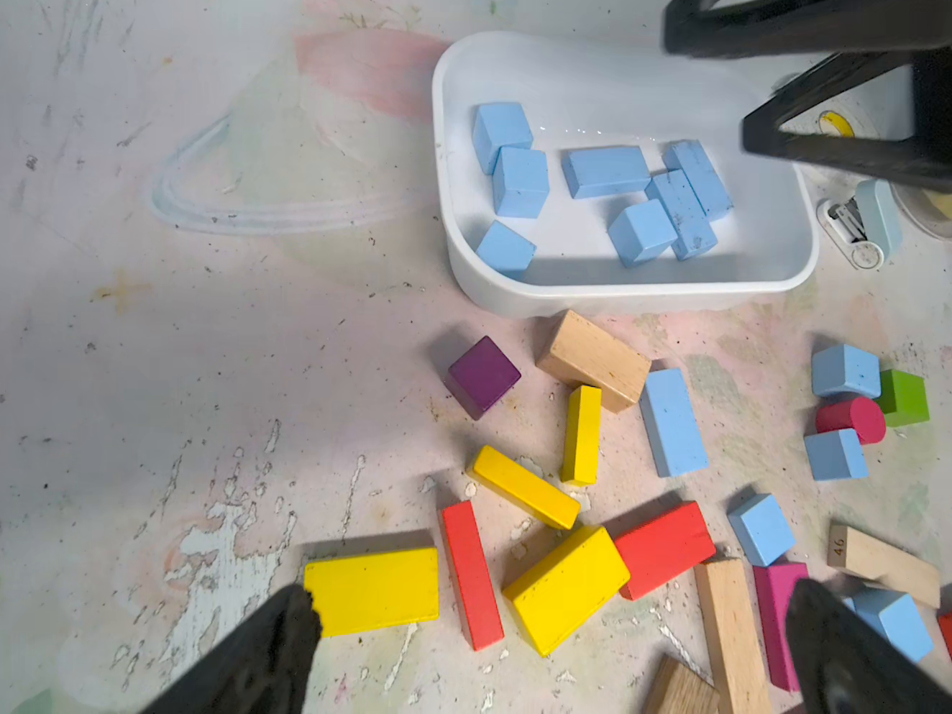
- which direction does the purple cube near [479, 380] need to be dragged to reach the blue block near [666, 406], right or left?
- right
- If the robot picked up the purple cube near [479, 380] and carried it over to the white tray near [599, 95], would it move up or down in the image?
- up
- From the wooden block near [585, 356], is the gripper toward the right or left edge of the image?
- left
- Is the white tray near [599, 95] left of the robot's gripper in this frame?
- no
